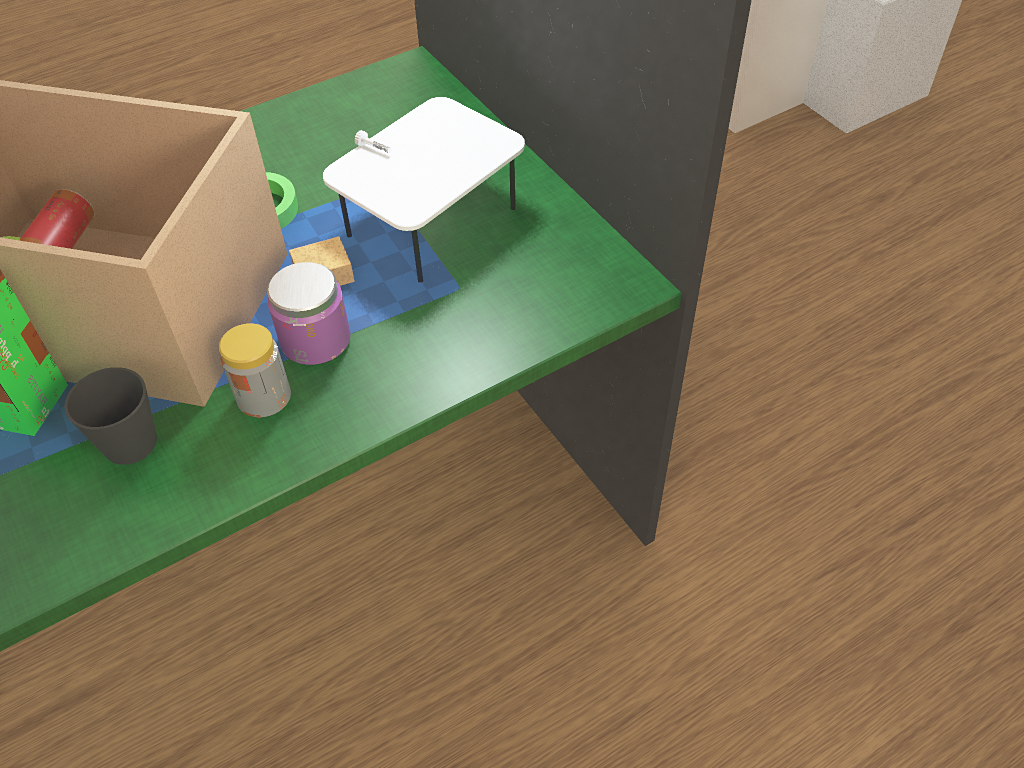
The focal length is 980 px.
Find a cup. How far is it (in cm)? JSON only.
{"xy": [110, 406], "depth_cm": 109.5}
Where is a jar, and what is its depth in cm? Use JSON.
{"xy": [254, 370], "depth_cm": 106.0}
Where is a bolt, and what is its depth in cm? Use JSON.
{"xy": [364, 140], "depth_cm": 125.1}
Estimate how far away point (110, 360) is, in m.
1.107
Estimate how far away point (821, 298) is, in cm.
207.2
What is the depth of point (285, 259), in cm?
128.8
